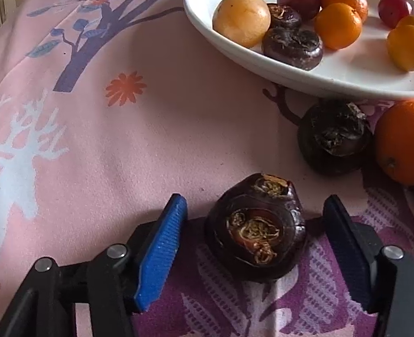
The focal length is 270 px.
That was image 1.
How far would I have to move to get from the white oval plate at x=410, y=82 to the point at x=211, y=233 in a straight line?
7.1 inches.
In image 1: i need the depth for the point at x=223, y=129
6.0 inches.
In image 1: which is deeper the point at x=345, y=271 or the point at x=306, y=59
The point at x=306, y=59.
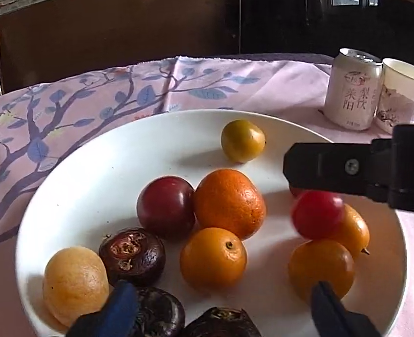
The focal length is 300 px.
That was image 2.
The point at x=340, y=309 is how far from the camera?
3.2 inches.
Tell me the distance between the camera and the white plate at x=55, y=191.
8.0 inches.
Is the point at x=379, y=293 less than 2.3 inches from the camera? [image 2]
No.
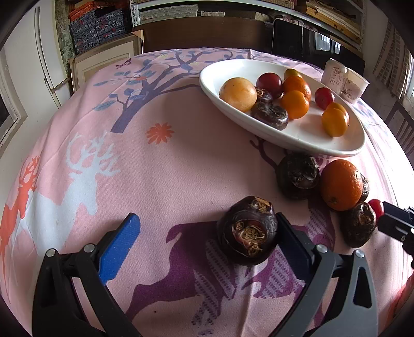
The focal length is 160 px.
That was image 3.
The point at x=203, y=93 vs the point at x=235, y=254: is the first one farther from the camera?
Yes.
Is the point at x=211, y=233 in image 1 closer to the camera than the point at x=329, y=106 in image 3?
Yes.
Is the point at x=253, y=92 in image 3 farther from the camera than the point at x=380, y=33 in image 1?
No.
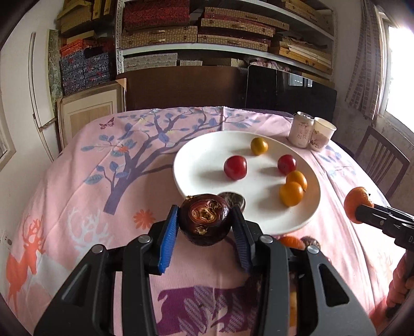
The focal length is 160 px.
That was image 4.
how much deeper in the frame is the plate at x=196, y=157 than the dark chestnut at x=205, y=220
7.3 inches.
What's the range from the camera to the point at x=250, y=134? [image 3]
6.5 inches.
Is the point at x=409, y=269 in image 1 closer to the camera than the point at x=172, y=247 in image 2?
Yes.
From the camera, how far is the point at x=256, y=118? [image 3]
5.6 inches.
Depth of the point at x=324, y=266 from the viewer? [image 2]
5.7 inches.
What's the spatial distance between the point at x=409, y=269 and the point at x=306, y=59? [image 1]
5.0 inches.
